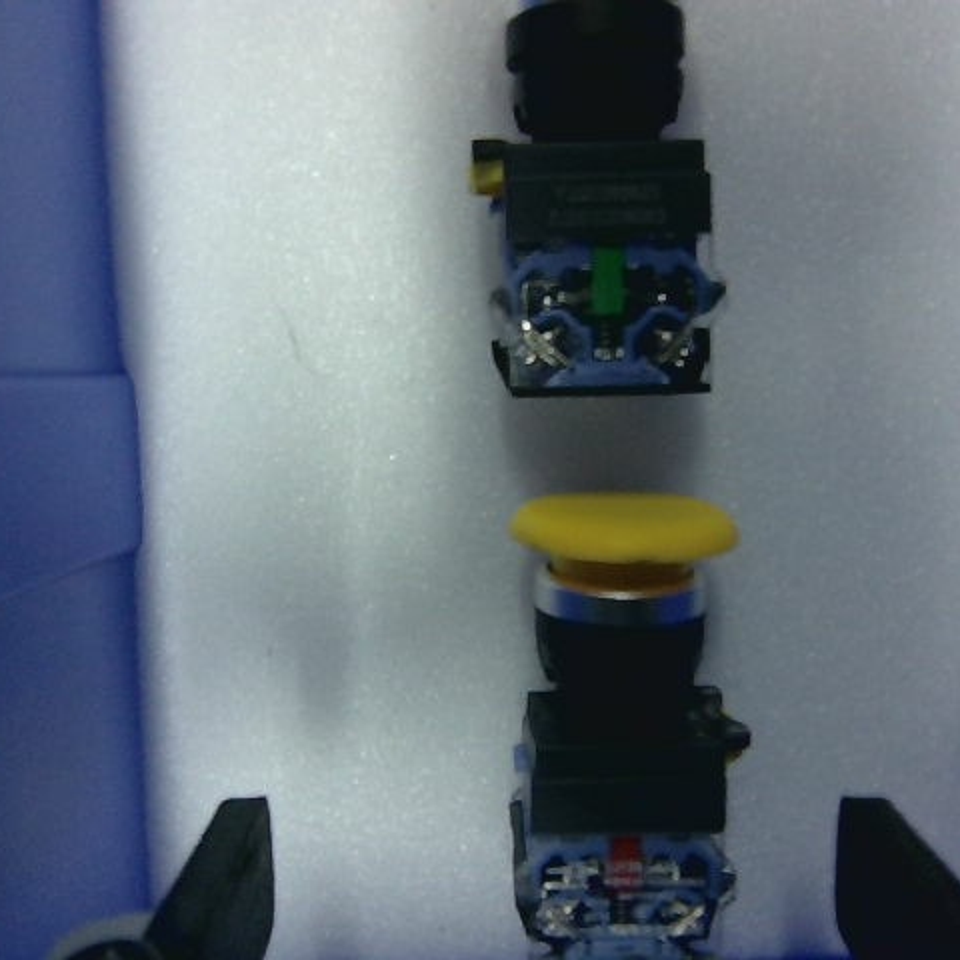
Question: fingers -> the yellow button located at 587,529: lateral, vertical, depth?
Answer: right by 0.2 inches, up by 2.0 inches, forward by 0.2 inches

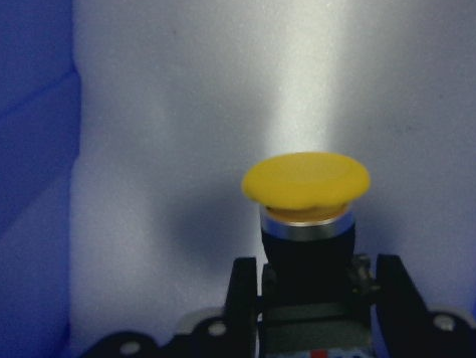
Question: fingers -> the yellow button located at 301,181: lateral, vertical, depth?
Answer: left by 0.2 inches, up by 1.6 inches, back by 0.6 inches

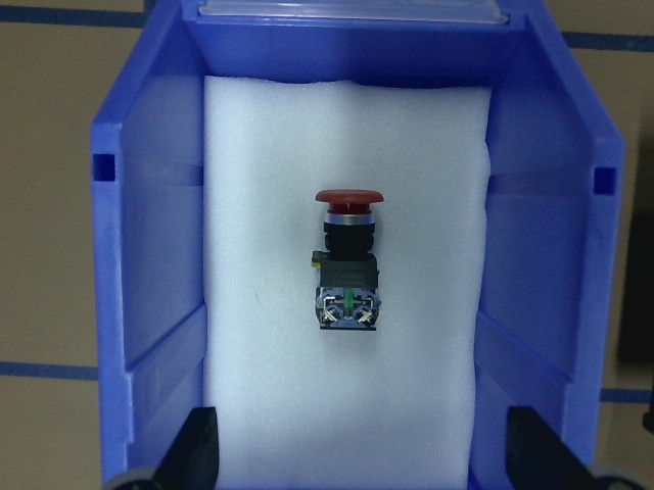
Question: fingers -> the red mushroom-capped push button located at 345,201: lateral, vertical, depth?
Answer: left by 0.2 inches, up by 2.8 inches, forward by 4.0 inches

